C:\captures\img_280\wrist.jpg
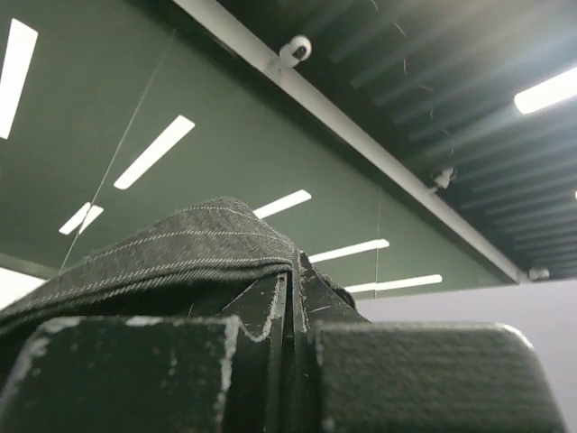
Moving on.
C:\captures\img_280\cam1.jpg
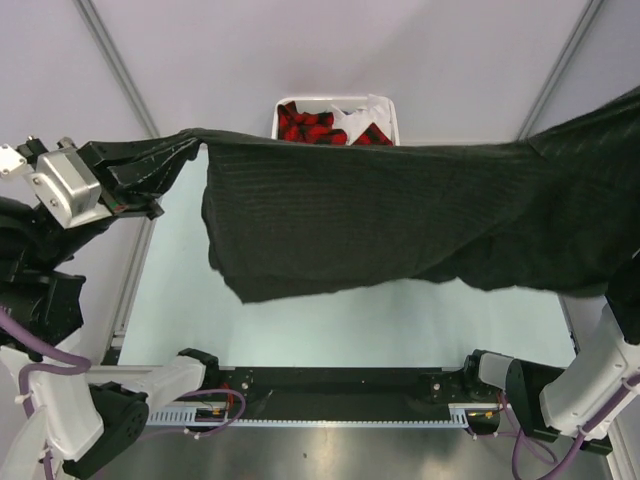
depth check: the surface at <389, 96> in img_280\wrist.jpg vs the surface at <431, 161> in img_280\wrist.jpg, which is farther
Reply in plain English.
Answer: I think the surface at <431, 161> in img_280\wrist.jpg.
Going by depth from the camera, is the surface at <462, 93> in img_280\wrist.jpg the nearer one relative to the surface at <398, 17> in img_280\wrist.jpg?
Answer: No
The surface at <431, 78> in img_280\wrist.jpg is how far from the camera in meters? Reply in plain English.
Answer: Depth: 2.15 metres.
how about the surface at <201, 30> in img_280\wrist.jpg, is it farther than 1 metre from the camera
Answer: Yes
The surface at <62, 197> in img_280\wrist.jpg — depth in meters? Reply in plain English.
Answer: The surface at <62, 197> in img_280\wrist.jpg sits about 1.03 metres away.
